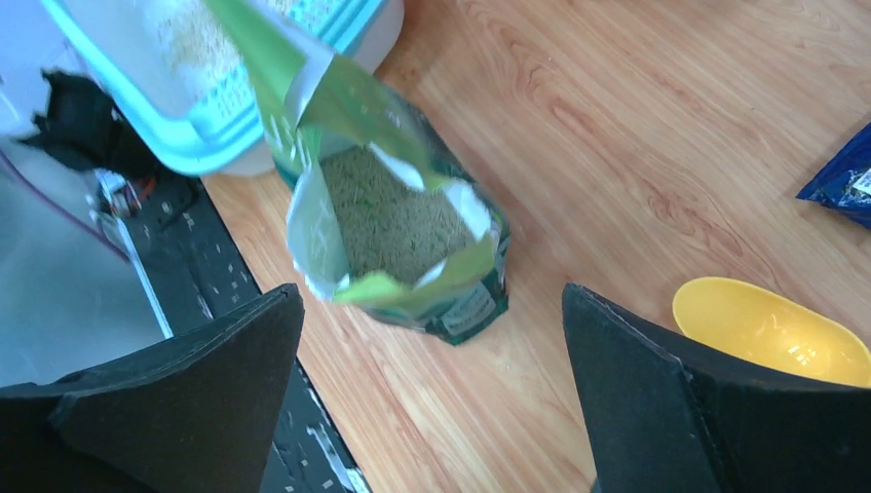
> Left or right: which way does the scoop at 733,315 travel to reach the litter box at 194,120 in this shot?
left
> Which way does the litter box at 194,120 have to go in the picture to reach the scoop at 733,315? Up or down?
down
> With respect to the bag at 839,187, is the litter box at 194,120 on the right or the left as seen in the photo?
left
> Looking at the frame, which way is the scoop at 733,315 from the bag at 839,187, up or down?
down
